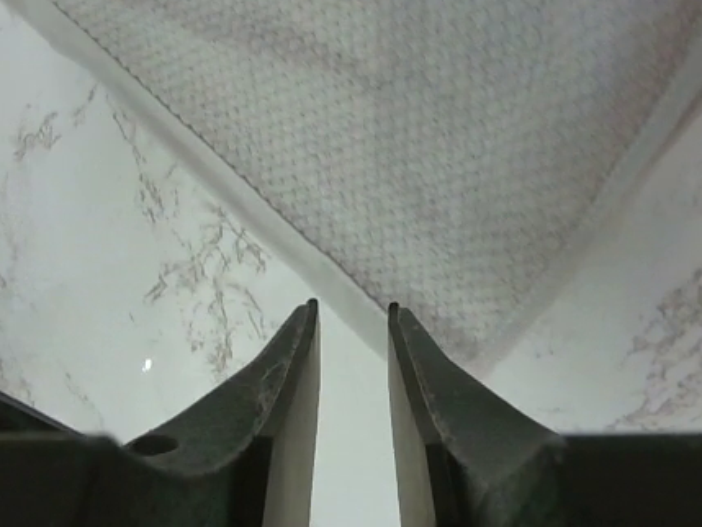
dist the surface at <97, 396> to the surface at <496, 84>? ~24.5 cm
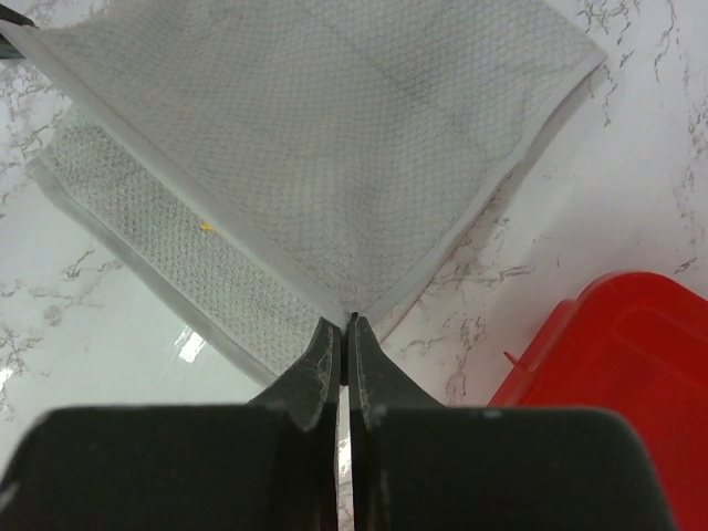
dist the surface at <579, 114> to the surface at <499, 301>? ~10.8 cm
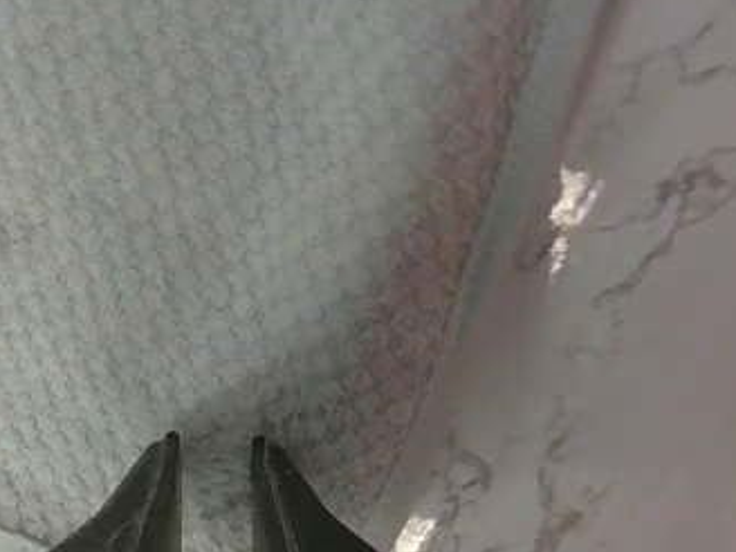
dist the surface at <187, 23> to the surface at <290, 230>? ~3.5 cm
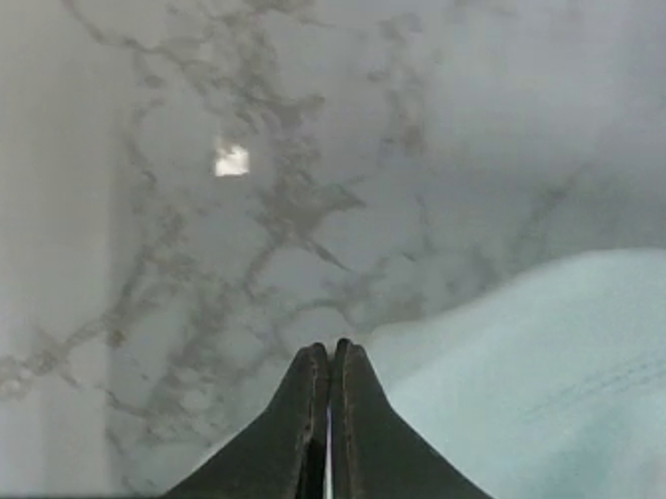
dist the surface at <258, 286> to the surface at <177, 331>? ~2.7 cm
